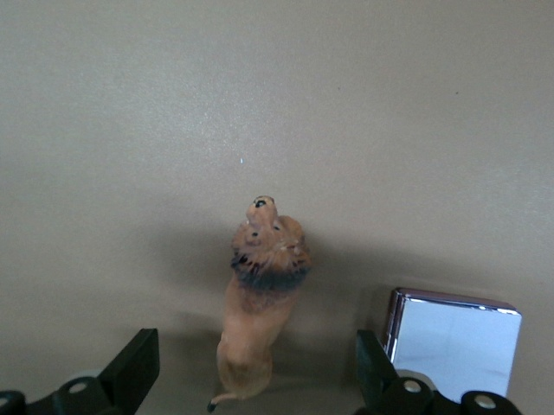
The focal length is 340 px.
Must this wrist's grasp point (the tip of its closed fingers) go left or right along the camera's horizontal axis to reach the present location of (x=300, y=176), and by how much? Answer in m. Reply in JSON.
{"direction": "right", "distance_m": 0.022}

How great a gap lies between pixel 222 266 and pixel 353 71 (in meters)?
0.135

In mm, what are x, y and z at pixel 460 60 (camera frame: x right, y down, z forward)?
(106, -88, 195)

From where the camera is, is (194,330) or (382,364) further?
(194,330)

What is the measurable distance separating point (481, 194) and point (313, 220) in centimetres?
10.4

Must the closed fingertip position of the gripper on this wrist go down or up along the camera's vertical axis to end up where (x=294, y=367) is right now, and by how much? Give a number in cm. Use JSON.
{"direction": "down", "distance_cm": 3.2}

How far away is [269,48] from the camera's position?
0.186 m

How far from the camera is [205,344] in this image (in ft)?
0.644

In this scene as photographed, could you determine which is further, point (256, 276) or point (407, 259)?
point (407, 259)

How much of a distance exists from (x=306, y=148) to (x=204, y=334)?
0.123 m

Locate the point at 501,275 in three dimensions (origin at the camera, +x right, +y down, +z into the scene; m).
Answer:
(0.138, 0.040, 0.207)

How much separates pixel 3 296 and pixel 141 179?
0.101 m

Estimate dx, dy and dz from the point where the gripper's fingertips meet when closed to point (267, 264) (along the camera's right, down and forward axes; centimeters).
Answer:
(0.6, -4.2, -3.9)

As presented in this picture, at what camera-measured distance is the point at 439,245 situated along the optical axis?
0.664 feet

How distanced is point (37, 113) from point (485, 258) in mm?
272

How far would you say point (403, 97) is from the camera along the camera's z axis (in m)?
0.194

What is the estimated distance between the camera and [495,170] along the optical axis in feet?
0.661

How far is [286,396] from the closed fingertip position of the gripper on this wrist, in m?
0.065

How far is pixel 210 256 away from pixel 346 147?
0.100m

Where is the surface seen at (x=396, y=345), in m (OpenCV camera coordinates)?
(0.069, 0.079, 0.196)

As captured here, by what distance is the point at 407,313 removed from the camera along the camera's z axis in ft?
0.637

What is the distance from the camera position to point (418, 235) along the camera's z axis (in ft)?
0.659

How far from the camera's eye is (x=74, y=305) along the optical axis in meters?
0.189

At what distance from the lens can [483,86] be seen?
0.197 meters
